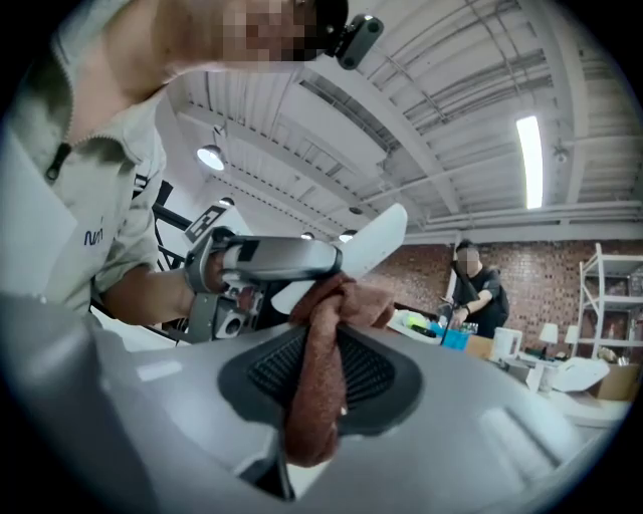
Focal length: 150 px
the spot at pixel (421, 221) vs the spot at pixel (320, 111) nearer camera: The spot at pixel (320, 111)
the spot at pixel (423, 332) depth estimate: 61 cm
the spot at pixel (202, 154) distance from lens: 174 cm
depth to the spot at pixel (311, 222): 564 cm
